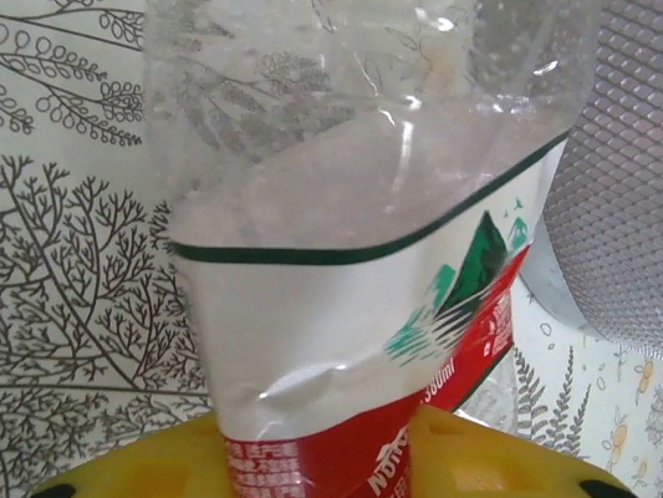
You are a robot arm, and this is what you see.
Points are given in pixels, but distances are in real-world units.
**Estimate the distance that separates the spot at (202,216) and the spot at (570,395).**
About 181 mm

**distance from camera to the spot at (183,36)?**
About 95 mm

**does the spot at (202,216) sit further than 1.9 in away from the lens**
Yes

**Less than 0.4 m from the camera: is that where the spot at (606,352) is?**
Yes

